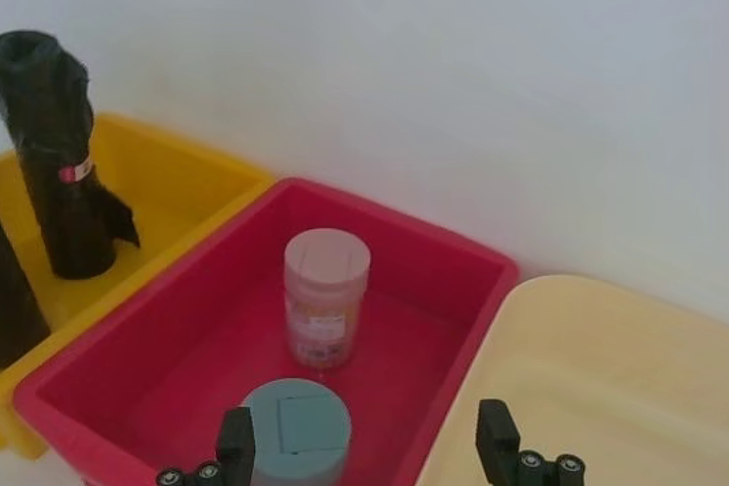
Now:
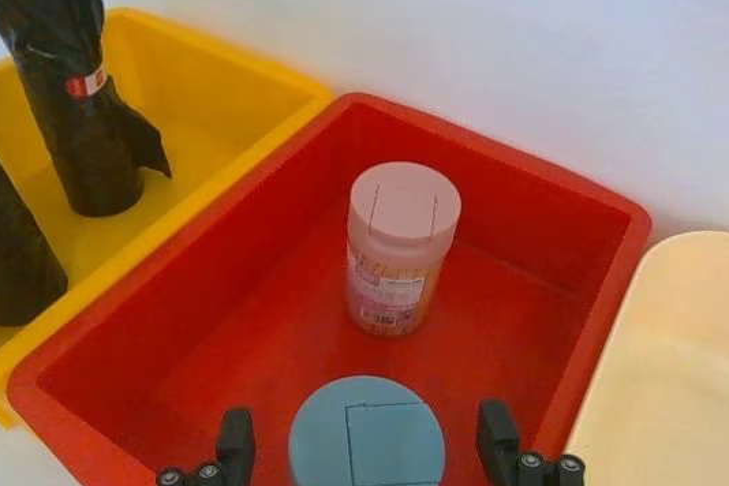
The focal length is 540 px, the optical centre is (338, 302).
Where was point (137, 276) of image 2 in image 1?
[115, 315]
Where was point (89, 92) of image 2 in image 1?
[77, 178]
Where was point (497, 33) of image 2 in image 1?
[393, 134]
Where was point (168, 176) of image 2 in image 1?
[137, 246]
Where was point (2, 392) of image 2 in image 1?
[8, 403]
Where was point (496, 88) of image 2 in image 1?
[397, 173]
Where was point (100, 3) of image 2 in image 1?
[90, 112]
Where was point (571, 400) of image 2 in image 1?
[448, 396]
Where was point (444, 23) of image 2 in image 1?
[355, 127]
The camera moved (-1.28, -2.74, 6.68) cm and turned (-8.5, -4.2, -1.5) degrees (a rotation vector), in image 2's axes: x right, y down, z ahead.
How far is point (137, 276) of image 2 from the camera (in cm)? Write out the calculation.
Match in image 1: (115, 315)
Lens distortion: small
Without the rotation = (115, 315) rotated by (8.5, 4.2, 1.5) degrees = (159, 230)
Parallax in y = 230 − 276 = -46 px
Pixels from centre = 230 − 302 = -72 px
Depth = (focal length × move down − pixels from centre × move ahead) ÷ parallax = (540 × (-2.74) − (-72) × 6.68) ÷ (-46) = (-1479.6 − (-480.96)) ÷ (-46) = -998.64 ÷ (-46) = 21.7 cm
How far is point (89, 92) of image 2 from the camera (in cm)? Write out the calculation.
Match in image 1: (77, 178)
Lens distortion: small
Without the rotation = (77, 178) rotated by (8.5, 4.2, 1.5) degrees = (118, 89)
Parallax in x = 118 − 89 = 29 px
Pixels from centre = 118 − 338 = -220 px
Depth = (focal length × move right − pixels from centre × move ahead) ÷ parallax = (540 × (-1.28) − (-220) × 6.68) ÷ 29 = (-691.2 − (-1469.6)) ÷ 29 = 778.4 ÷ 29 = 26.8 cm
